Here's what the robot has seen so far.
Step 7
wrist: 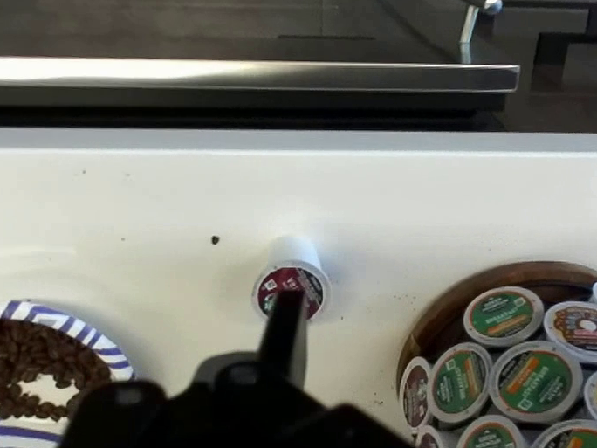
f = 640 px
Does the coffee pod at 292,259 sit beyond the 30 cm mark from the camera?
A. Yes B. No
A
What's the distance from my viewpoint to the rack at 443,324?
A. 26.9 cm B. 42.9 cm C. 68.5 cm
B
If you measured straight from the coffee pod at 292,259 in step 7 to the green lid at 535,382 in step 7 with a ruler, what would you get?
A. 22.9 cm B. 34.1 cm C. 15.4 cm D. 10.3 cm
C
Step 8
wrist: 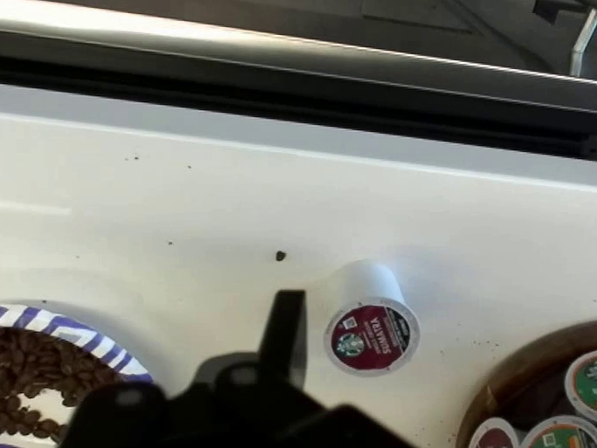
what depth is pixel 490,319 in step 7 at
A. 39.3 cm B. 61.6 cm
A
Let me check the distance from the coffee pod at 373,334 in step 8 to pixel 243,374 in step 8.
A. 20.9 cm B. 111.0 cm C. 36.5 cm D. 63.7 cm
A
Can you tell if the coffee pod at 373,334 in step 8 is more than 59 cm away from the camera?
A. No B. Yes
A
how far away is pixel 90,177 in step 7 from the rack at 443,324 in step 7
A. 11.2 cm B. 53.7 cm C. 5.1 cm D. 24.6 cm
D
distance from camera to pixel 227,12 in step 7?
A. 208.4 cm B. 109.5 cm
B
